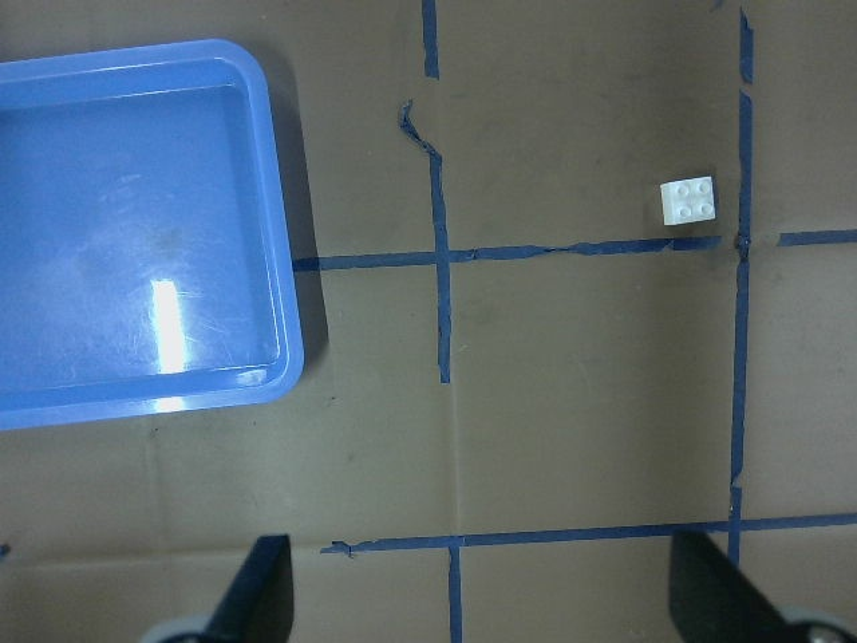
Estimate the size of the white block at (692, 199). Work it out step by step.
Physical size: about 3.5 cm
Opposite edges: (663, 203), (712, 198)
Size in pixels = sqrt((712 - 663)^2 + (203 - 198)^2) = 49 px
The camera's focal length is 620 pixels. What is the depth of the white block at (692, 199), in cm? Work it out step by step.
Distance from the camera = focal length * physical size / size in pixels = 620 * 3.5 / 49 = 44.3 cm
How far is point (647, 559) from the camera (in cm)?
52.8
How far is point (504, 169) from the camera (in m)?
0.477
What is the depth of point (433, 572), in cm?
52.8
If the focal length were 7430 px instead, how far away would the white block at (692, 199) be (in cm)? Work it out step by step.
Distance from the camera = focal length * physical size / size in pixels = 7430 * 3.5 / 49 = 530.7 cm
